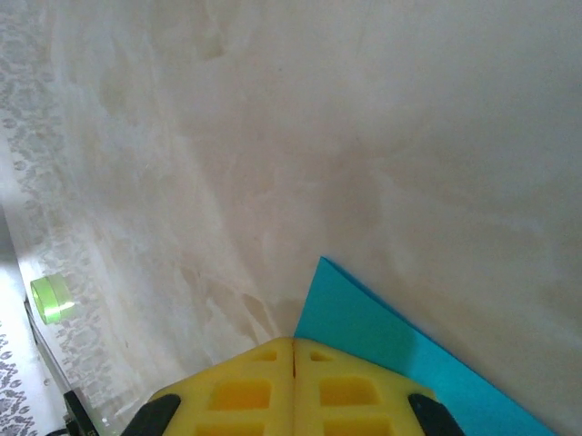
Q: Which object has the greater depth, the spot at (75,374) or the spot at (318,133)? Reply in plain English.
A: The spot at (75,374) lies farther out.
Q: What's the z-distance of the spot at (67,192) from the camera in centimetres? Reply in plain English.
A: 21.7 cm or so.
Q: Estimate how far from the lens the spot at (110,98) is. (in centimetres) Reply in plain English.
A: It's 13.8 cm away.
Q: Let me know the depth of the spot at (155,108). (in centimetres) Reply in plain English.
A: Its depth is about 11.5 cm.
Q: Can you measure the spot at (318,133) to the spot at (155,108) in centimetres? Reply in plain English.
A: 6.9 cm
Q: How far do you reckon the spot at (67,192) is from the spot at (75,374) in centimetres? Reply in plain English.
A: I get 27.1 cm.
Q: Find the distance between the spot at (14,400) and the camera. (in centimetres) Reply in plain English.
A: 59.2 cm, roughly.
Q: How far is the spot at (110,98) away from the spot at (139,393) in centimetres? Reply in plain English.
A: Best guess: 17.4 cm.
